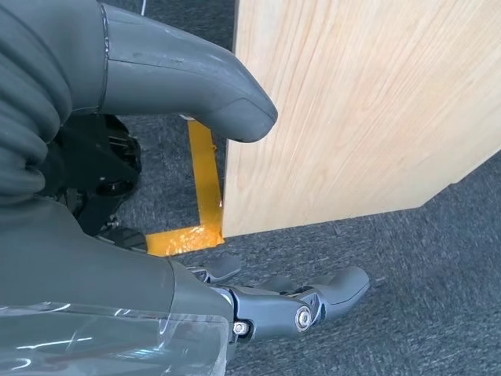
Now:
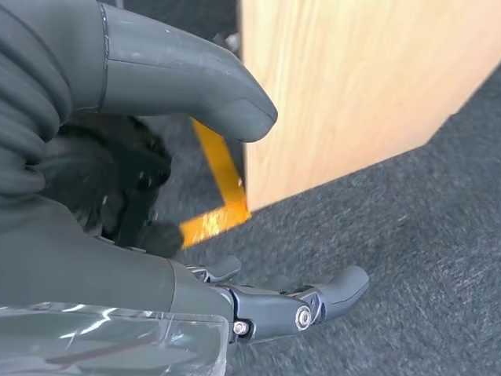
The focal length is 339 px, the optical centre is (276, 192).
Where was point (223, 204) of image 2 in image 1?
[198, 223]
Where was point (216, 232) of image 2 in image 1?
[183, 251]
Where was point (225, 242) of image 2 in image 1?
[190, 264]
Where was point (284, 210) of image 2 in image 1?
[260, 244]
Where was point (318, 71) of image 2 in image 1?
[315, 110]
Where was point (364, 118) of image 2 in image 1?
[359, 169]
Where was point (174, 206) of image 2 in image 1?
[146, 214]
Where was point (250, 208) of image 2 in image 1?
[224, 233]
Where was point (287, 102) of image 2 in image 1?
[277, 136]
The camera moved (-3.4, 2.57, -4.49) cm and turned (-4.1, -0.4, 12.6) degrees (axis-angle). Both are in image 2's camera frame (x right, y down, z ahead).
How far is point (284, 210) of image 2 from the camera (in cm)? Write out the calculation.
Match in image 1: (260, 244)
Lens distortion: small
With the camera's turn undone = (260, 244) rotated by (4.1, 0.4, -12.6) degrees = (271, 222)
Disparity in x = 271 - 284 = -13 px
Pixels from centre = 271 - 276 = -5 px
Depth = (focal length · move right - pixels from centre · move ahead) / disparity = (339 · (-3.4) - (-5) · (-4.49)) / (-13) = (-1152.6 - 22.45) / (-13) = -1175.05 / (-13) = 90.4 cm
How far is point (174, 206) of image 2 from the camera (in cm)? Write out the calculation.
Match in image 1: (146, 214)
Lens distortion: small
With the camera's turn undone = (146, 214) rotated by (4.1, 0.4, -12.6) degrees = (155, 217)
Disparity in x = 155 - 174 = -19 px
Pixels from centre = 155 - 276 = -121 px
Depth = (focal length · move right - pixels from centre · move ahead) / disparity = (339 · (-3.4) - (-121) · (-4.49)) / (-19) = (-1152.6 - 543.29) / (-19) = -1695.89 / (-19) = 89.3 cm
